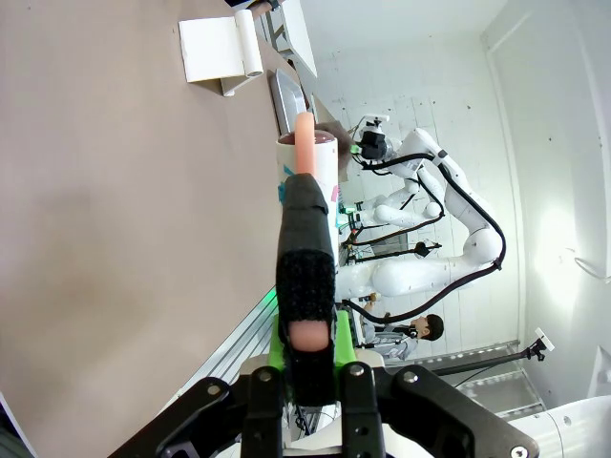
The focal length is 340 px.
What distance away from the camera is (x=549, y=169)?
288.6 centimetres

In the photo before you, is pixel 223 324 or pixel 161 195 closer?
pixel 161 195

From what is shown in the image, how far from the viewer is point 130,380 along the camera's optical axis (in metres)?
0.26

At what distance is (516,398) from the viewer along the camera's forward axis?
10.289ft

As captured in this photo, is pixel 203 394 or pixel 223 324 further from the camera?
pixel 223 324

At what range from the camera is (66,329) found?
204 mm

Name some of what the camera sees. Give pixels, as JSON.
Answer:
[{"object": "white bottle", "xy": [325, 176]}]

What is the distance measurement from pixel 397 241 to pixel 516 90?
90.45 inches

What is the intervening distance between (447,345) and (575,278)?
2.30 meters

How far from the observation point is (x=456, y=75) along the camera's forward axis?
3.81 meters

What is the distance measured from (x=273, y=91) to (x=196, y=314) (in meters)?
0.66

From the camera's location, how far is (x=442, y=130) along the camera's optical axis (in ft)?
13.19

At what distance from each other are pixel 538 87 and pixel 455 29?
4.722 ft

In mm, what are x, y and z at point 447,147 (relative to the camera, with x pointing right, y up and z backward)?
(1723, 1268, -4052)

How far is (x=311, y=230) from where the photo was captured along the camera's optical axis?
0.11 m

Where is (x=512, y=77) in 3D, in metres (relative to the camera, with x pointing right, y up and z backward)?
(2.300, 1.945, -3.176)

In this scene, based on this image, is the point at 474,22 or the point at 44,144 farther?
the point at 474,22

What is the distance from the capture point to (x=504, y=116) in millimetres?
3713
